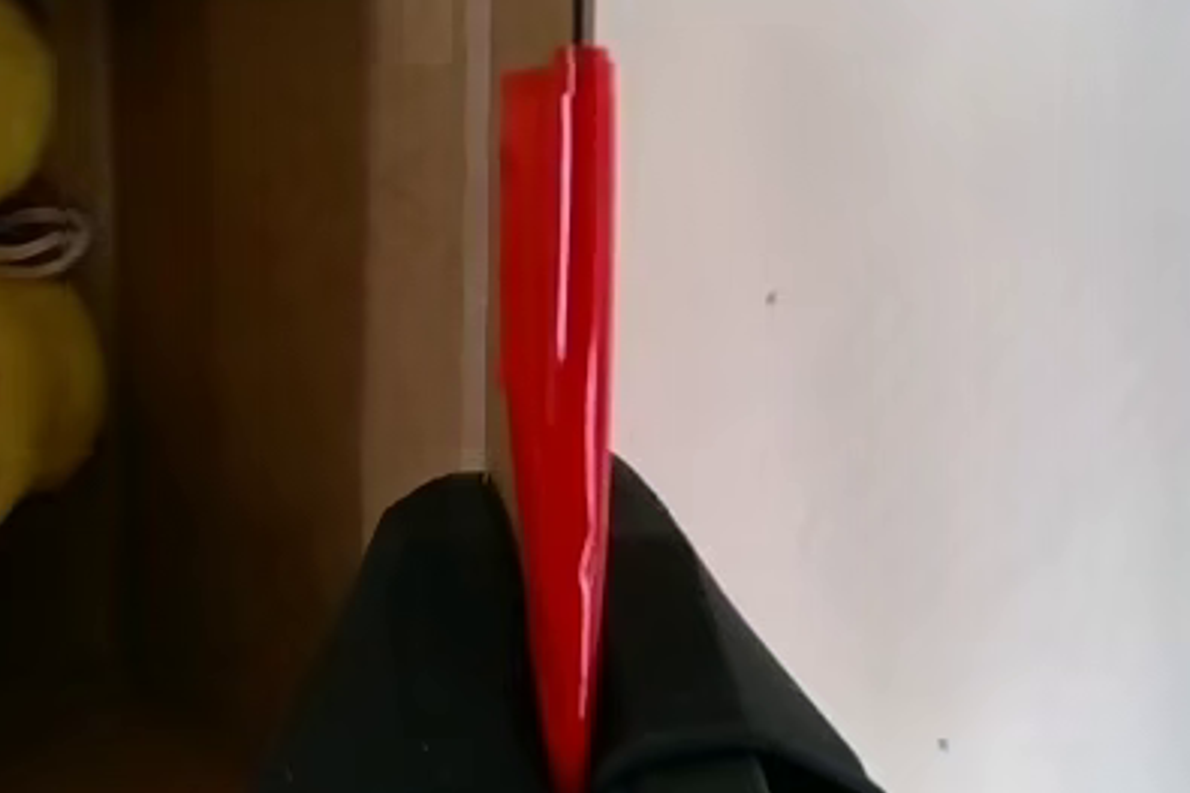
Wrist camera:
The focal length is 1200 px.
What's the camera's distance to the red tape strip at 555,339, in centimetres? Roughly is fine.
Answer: About 7 centimetres
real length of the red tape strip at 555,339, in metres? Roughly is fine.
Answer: About 0.04 metres
